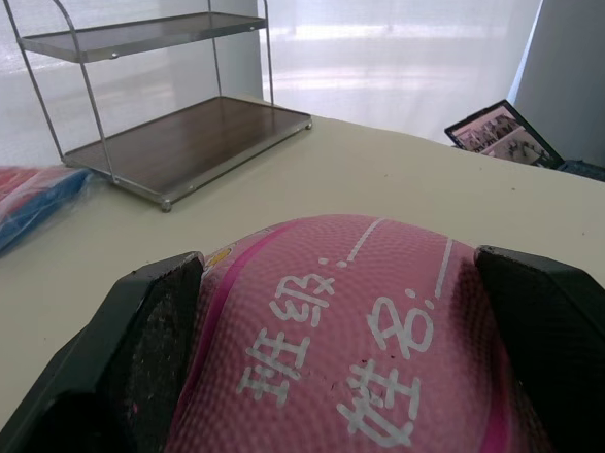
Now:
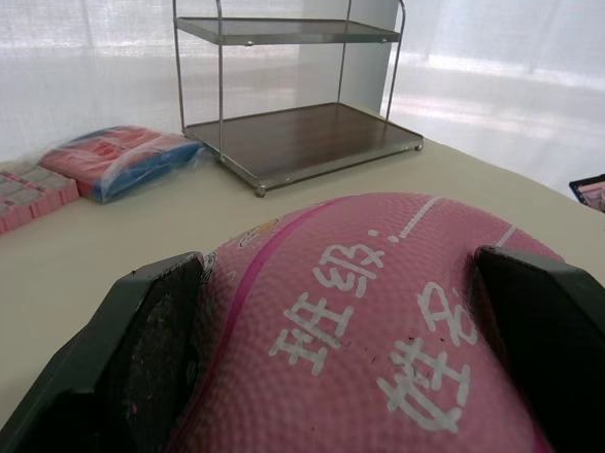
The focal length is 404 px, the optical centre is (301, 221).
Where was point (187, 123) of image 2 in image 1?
[64, 150]
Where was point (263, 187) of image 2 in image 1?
[168, 202]
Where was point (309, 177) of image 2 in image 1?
[212, 179]
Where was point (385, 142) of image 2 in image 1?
[277, 128]
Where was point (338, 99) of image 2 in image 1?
[220, 92]
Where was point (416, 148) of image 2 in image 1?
[307, 127]
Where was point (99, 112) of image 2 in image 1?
out of view
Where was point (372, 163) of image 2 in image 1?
[269, 150]
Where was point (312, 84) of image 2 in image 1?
[189, 81]
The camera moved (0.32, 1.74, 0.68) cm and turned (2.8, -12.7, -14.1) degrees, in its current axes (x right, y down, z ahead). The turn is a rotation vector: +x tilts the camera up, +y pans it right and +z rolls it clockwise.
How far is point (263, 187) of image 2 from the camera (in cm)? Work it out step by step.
In image 1: (168, 202)
Lens distortion: small
Without the rotation = (168, 202) rotated by (-2.8, 12.7, 14.1) degrees = (267, 202)
Disparity in y = 202 − 187 = 15 px
Pixels from centre = 202 − 221 = -19 px
Depth = (focal length × move down − pixels from centre × move ahead) ÷ disparity = (404 × 1.74 − (-19) × 0.68) ÷ 15 = (702.96 − (-12.92)) ÷ 15 = 715.88 ÷ 15 = 47.7 cm
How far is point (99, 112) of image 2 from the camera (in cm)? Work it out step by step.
In image 1: out of view, so can't triangulate
Depth by eye ≈ 61.5 cm
